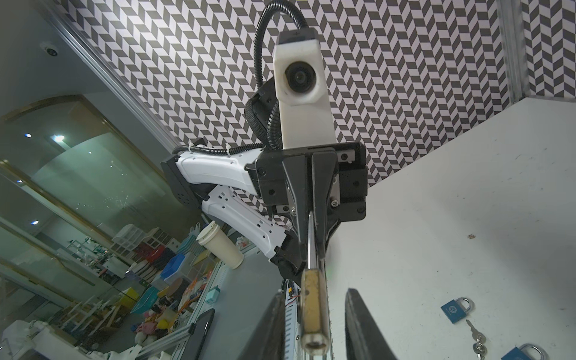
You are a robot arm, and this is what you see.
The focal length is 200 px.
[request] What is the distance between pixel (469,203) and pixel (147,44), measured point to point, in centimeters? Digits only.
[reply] 93.5
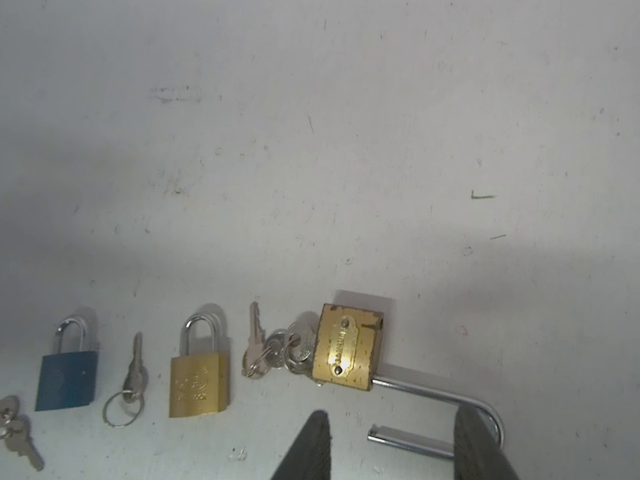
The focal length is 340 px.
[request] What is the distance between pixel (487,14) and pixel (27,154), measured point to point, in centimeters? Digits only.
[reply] 29.4
